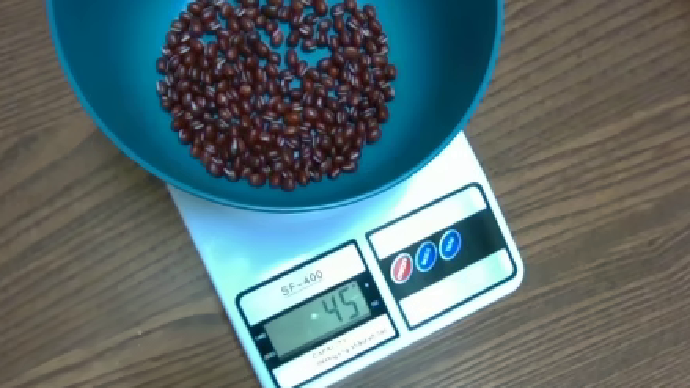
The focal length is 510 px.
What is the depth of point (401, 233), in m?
0.264
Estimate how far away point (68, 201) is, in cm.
27.1
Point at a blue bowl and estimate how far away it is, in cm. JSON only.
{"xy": [110, 14], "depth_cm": 21.4}
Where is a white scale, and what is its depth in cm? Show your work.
Location: (348, 278)
Edges: (222, 300), (485, 179)
Apparent span = √((485 - 222)² + (300 - 179)²) = 289 px
Actual span ≈ 15.0 cm
Distance = focal length · actual span / apparent span = 510 · 15.0 / 289 = 26.5 cm
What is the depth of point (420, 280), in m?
0.266
